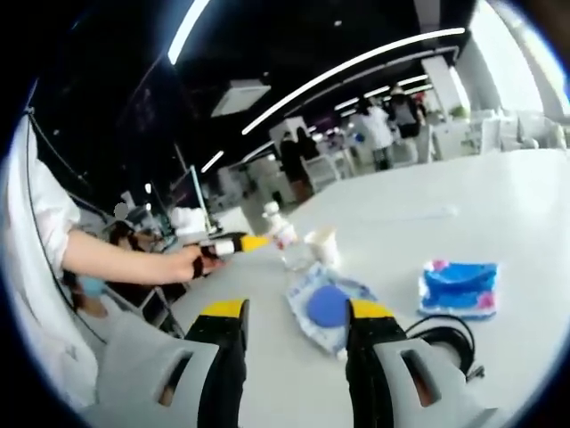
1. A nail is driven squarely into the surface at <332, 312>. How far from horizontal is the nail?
88°
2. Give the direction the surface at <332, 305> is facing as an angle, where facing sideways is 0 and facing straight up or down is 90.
88°
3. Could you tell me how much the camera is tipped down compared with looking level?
14°
